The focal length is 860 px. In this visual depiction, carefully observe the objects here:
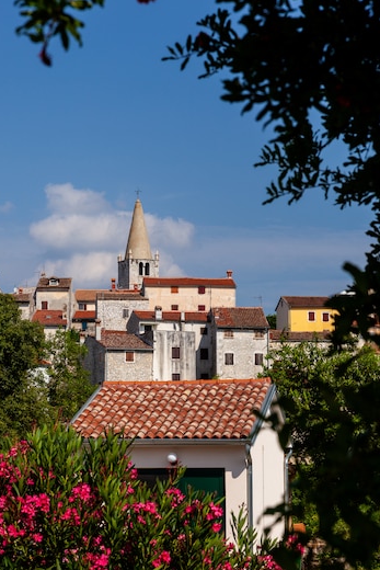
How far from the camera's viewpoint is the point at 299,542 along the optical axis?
2819 mm

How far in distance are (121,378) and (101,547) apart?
7026 centimetres

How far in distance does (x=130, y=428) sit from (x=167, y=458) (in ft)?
3.38

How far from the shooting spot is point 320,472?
2403 millimetres

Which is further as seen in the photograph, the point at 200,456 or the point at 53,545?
the point at 200,456

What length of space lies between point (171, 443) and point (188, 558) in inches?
401

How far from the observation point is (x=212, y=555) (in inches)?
325

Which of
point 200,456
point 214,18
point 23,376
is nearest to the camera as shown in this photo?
point 214,18

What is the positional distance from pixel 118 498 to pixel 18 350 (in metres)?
35.9

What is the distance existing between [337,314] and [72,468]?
5.95 meters

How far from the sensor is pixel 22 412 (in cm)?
4153

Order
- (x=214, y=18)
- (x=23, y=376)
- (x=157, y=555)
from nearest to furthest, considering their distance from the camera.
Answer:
(x=214, y=18) < (x=157, y=555) < (x=23, y=376)

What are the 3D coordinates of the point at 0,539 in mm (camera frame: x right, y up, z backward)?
(-1812, -2435, -8165)

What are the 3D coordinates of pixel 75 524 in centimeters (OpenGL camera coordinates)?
(-109, -226, -807)

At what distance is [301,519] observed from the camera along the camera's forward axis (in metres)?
2.75

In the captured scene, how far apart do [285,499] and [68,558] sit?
18.8ft

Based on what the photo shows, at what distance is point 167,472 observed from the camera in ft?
60.8

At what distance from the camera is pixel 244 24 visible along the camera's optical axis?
8.83 ft

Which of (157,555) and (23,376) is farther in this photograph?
(23,376)

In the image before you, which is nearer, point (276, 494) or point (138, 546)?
point (138, 546)

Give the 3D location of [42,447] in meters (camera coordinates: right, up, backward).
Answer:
(-1.48, -1.62, -8.55)

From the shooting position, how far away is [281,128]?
100 inches

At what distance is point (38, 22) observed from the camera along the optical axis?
204 centimetres
